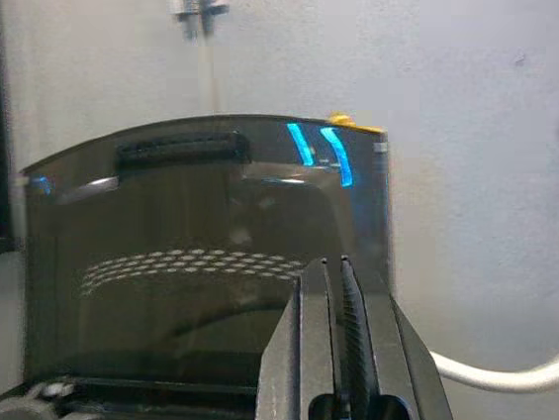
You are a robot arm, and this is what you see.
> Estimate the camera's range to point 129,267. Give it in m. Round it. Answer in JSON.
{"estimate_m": 0.47}
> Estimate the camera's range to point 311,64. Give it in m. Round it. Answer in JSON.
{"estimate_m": 0.58}
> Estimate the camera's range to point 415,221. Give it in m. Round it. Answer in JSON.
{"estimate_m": 0.53}
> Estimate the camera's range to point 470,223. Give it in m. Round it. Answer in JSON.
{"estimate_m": 0.52}
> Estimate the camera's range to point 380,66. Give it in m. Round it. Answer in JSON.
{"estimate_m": 0.55}
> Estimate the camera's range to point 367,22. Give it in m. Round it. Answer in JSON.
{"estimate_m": 0.56}
